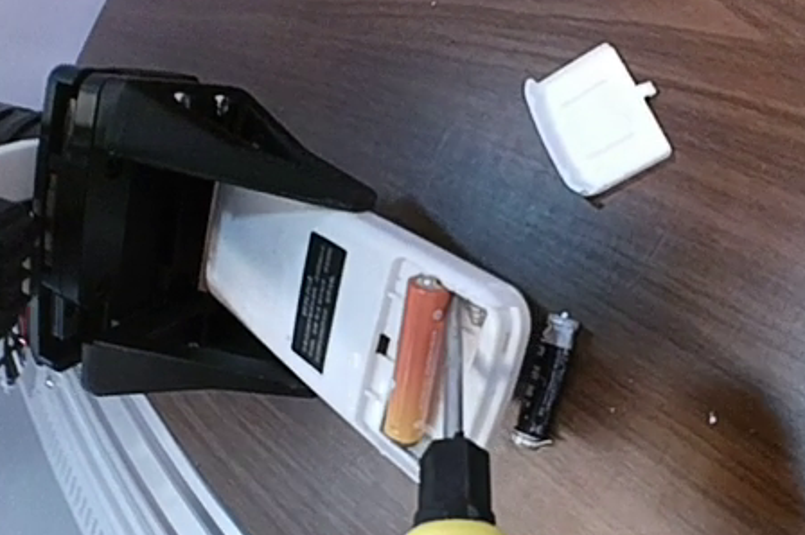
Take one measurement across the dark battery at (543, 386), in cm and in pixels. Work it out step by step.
Actual size ≈ 4.2 cm
Opposite edges: (529, 446), (563, 312)
Size in the image = √((563 − 529)² + (446 − 312)²) = 138 px
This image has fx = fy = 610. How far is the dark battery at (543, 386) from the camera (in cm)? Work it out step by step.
Depth = focal length × actual size ÷ size in the image = 610 × 4.2 ÷ 138 = 18.6 cm
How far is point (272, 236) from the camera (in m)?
0.177
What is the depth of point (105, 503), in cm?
33.8
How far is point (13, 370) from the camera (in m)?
0.468
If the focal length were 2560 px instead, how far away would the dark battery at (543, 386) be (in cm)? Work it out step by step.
Depth = focal length × actual size ÷ size in the image = 2560 × 4.2 ÷ 138 = 77.9 cm
